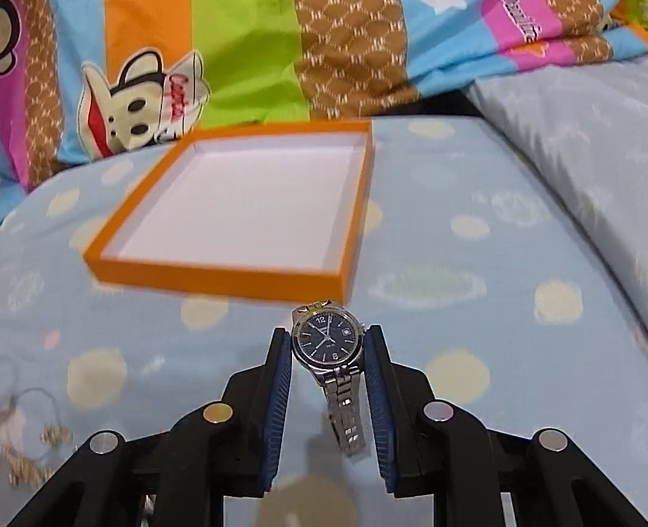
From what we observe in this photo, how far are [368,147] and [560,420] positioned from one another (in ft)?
0.888

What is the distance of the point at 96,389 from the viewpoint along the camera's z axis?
208 millimetres

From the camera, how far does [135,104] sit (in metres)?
0.450

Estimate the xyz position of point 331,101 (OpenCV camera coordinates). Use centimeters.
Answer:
(0.9, -20.3, 44.9)

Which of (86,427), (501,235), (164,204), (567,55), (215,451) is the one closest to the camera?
(215,451)

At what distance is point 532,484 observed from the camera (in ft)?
0.181

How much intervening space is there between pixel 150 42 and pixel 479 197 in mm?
468

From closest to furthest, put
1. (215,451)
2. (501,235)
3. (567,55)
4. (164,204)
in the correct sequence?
1. (215,451)
2. (501,235)
3. (164,204)
4. (567,55)

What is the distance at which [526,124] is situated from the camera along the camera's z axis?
12.39 inches

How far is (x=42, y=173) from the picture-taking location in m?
0.490

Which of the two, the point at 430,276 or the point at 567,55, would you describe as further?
the point at 567,55

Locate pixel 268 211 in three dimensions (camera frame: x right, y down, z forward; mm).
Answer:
(-47, -44, 317)

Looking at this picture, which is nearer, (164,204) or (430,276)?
(430,276)

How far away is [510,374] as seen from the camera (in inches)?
7.26

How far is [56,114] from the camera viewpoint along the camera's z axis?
0.472 m

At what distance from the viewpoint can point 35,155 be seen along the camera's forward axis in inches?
18.68

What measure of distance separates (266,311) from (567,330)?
190mm

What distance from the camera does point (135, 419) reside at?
19.2 cm

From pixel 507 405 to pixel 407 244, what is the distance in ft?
0.443

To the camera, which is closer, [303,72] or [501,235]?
[501,235]

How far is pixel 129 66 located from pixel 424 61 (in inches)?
15.76

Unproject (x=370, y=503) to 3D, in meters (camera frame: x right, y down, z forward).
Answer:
(0.021, 0.111, 0.150)

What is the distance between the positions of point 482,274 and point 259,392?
0.196m
